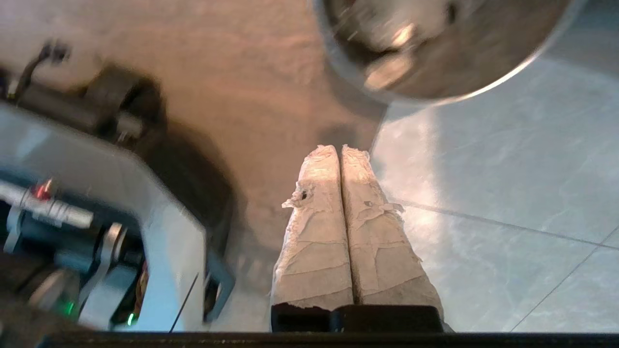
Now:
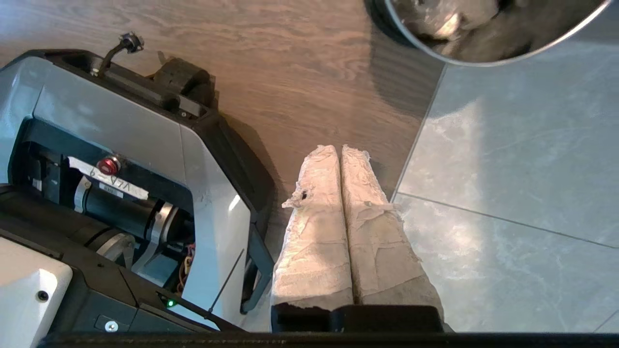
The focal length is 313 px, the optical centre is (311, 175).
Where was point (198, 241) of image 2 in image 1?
[150, 262]
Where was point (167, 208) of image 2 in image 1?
[116, 228]
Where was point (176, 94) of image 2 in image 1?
[113, 113]
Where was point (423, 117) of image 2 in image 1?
[380, 121]
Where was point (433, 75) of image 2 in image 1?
hidden
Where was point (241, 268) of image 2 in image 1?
[200, 283]
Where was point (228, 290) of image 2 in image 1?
[190, 304]
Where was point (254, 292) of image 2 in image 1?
[216, 303]
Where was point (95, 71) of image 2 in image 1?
[11, 90]
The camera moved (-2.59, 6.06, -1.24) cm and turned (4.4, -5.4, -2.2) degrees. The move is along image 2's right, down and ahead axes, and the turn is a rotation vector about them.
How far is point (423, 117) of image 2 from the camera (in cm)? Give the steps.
Match in image 1: (380, 121)
Lens distortion: small
With the camera's turn undone = (380, 121) rotated by (-4.4, 5.4, 2.2) degrees = (412, 148)
Parallax in y = 148 - 117 = 31 px
Pixels from centre = 148 - 175 = -27 px
Depth = (focal length * move down - pixels from centre * move ahead) / parallax = (313 * 6.06 - (-27) * (-1.24)) / 31 = (1896.78 - 33.48) / 31 = 1863.3 / 31 = 60.1 cm
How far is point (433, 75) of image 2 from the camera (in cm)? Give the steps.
Match in image 1: hidden, so can't triangulate
Depth: about 57.0 cm
